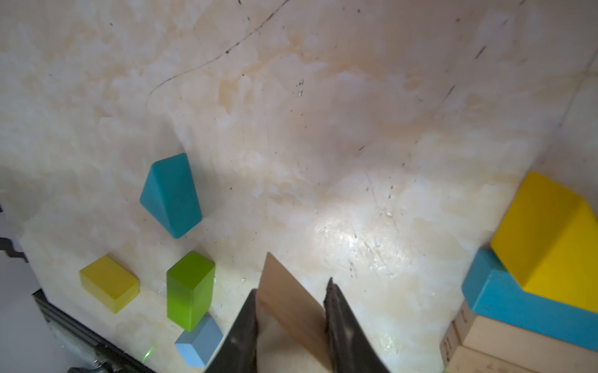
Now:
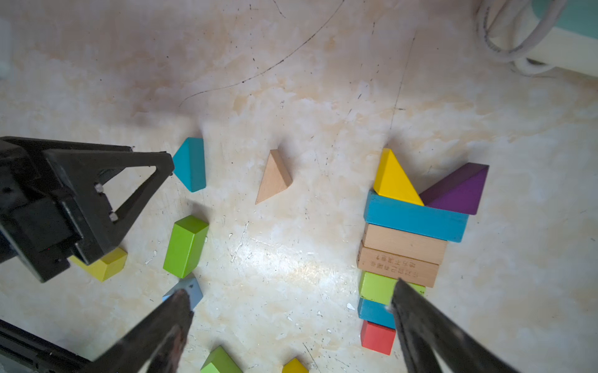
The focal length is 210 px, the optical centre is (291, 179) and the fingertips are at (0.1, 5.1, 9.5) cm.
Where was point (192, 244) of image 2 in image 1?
[192, 299]
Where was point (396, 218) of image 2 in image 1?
[549, 323]
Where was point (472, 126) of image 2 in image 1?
out of view
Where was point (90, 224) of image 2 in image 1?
out of view
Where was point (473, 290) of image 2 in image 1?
out of view
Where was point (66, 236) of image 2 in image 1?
out of view
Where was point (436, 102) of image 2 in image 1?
out of view
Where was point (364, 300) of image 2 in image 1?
out of view
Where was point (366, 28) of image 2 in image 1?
out of view
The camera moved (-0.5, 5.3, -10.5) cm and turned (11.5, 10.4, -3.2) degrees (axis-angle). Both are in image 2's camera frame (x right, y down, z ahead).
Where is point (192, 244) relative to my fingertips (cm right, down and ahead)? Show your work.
Match in image 1: (192, 299)
Lens distortion: small
With the camera's turn undone = (192, 299) rotated by (-11.5, -10.4, 3.2) degrees = (108, 376)
Shift in y = 376 - 244 = 132 px
Pixels from centre = 376 - 179 = 197 px
Depth = (focal length · move down - pixels from centre · move ahead) / shift = (210 · 5.3 - 197 · (-10.5)) / 132 = (1113 - (-2068.5)) / 132 = 3181.5 / 132 = 24.1 cm
Right of the camera ≈ -11.4 cm
Down from the camera ≈ 7.0 cm
Offset = (right, down, depth) - fingertips = (-11.4, 7.0, 24.1) - (0.1, 5.1, 9.5) = (-11.5, 1.9, 14.6) cm
Between the fingers? no
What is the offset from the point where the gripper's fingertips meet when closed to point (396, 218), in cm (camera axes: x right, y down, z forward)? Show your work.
Match in image 1: (549, 323)
Lens distortion: small
With the camera's turn undone = (549, 323) rotated by (-11.5, -10.4, 3.2) degrees = (493, 372)
Shift in y = 372 - 218 = 154 px
Pixels from centre = 372 - 179 = 193 px
Depth = (focal length · move down - pixels from centre · move ahead) / shift = (210 · 5.3 - 193 · (-10.5)) / 154 = (1113 - (-2026.5)) / 154 = 3139.5 / 154 = 20.4 cm
Right of the camera ≈ 10.2 cm
Down from the camera ≈ 3.6 cm
Offset = (right, down, depth) - fingertips = (10.2, 3.6, 20.4) - (0.1, 5.1, 9.5) = (10.1, -1.5, 10.9) cm
Between the fingers? no
